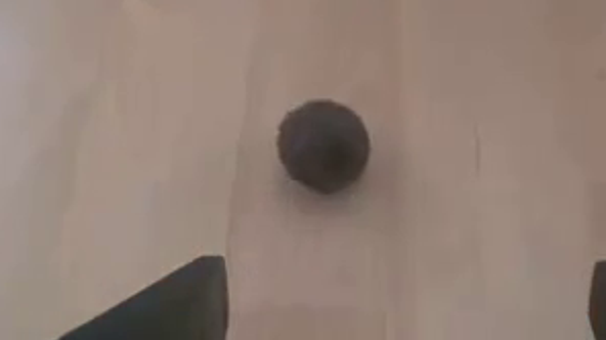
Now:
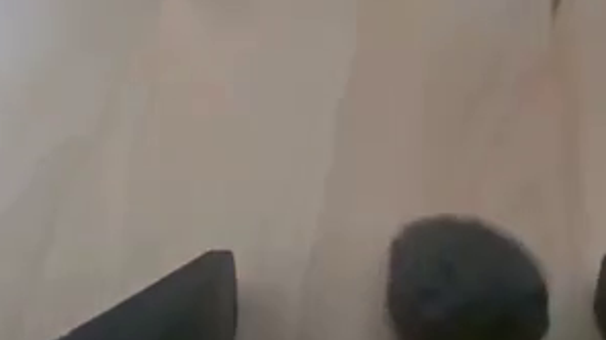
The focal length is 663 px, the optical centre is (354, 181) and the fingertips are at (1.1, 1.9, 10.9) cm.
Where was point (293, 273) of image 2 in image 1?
[229, 153]
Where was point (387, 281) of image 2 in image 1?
[279, 145]
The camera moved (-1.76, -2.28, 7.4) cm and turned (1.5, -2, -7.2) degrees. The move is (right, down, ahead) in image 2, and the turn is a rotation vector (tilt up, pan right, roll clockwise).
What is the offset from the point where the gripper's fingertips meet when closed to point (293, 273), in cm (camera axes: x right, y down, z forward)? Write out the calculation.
Same point in image 1: (229, 153)
Lens distortion: small
Without the rotation = (229, 153) rotated by (-1.5, 2, 7.2) degrees = (256, 157)
Disparity in y = 157 - 273 = -116 px
Pixels from centre = 157 - 181 = -24 px
Depth = (focal length * move down - pixels from centre * move ahead) / disparity = (663 * (-2.28) - (-24) * 7.4) / (-116) = (-1511.64 - (-177.6)) / (-116) = -1334.04 / (-116) = 11.5 cm
Right of the camera = (x - centre x) * depth / focal length = (293 - 354) * 11.5 / 663 = -1.1 cm
Down from the camera = (y - centre y) * depth / focal length = (273 - 181) * 11.5 / 663 = 1.6 cm
Offset = (right, down, depth) - fingertips = (-1.1, 1.6, 11.5) - (1.1, 1.9, 10.9) = (-2.2, -0.3, 0.6) cm
Between the fingers? maybe
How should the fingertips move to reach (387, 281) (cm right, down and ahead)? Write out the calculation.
Same point in image 1: (279, 145)
Lens distortion: small
Without the rotation = (279, 145) rotated by (-1.5, 2, 7.2) degrees = (306, 155)
Disparity in y = 155 - 281 = -126 px
Pixels from centre = 155 - 181 = -26 px
Depth = (focal length * move down - pixels from centre * move ahead) / disparity = (663 * (-2.28) - (-26) * 7.4) / (-126) = (-1511.64 - (-192.4)) / (-126) = -1319.24 / (-126) = 10.5 cm
Right of the camera = (x - centre x) * depth / focal length = (387 - 354) * 10.5 / 663 = 0.5 cm
Down from the camera = (y - centre y) * depth / focal length = (281 - 181) * 10.5 / 663 = 1.6 cm
Offset = (right, down, depth) - fingertips = (0.5, 1.6, 10.5) - (1.1, 1.9, 10.9) = (-0.6, -0.3, -0.4) cm
Between the fingers? yes
